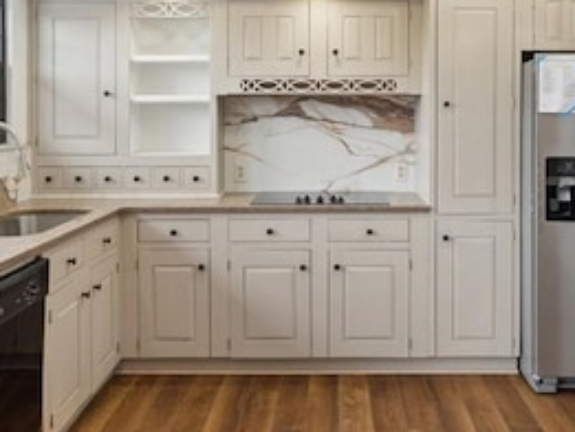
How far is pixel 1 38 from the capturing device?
3581 millimetres

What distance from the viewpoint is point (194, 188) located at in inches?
153

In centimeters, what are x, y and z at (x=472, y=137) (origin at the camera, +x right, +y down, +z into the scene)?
(100, -43, 338)

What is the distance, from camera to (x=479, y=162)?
3.39 m

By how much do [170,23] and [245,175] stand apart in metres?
1.06

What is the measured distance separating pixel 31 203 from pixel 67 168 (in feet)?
0.97

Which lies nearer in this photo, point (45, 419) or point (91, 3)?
point (45, 419)

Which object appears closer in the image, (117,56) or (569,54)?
(569,54)

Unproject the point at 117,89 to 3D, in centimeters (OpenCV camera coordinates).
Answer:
(-100, -77, 379)

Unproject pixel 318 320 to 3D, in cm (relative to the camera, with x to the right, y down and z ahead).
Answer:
(18, 55, 357)

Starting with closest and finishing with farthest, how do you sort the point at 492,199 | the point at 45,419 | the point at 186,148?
the point at 45,419 < the point at 492,199 < the point at 186,148

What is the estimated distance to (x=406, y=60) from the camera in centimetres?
361

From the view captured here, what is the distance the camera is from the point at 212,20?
3633mm

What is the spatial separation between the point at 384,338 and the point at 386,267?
382 millimetres

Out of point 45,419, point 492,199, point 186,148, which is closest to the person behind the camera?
point 45,419

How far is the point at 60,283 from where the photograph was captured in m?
2.80

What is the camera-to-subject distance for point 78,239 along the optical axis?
2.97m

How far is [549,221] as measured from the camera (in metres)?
3.21

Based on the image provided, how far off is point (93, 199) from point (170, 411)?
4.24 feet

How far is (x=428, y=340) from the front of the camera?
140 inches

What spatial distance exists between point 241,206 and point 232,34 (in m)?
1.01

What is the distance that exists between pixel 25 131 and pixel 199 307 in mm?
1467

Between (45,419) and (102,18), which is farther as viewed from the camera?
(102,18)
